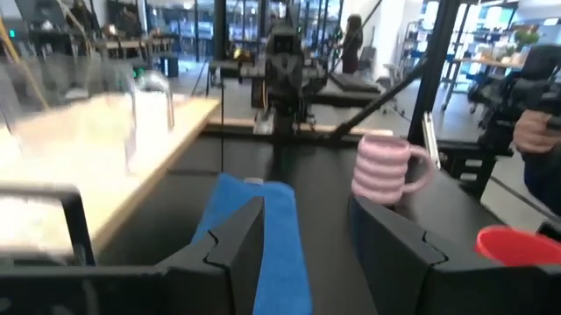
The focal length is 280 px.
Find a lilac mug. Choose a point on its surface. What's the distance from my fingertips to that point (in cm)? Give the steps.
Where the fingertips would meet: at (308, 210), depth ≈ 11.0 cm
Lilac mug: at (387, 151), depth ≈ 45.0 cm
Forward = object depth - fingertip depth = 45.0 - 11.0 = 34.0 cm
Right of the fingertips ≈ 15.6 cm
Down from the fingertips ≈ -3.3 cm
Total distance = √(forward² + right² + down²) = √(34.0² + 15.6² + (-3.3)²) = 37.6 cm
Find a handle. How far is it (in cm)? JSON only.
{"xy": [419, 152], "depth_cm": 48.3}
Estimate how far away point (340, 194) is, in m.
0.518
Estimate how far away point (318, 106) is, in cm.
122.3
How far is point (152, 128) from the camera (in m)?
0.328
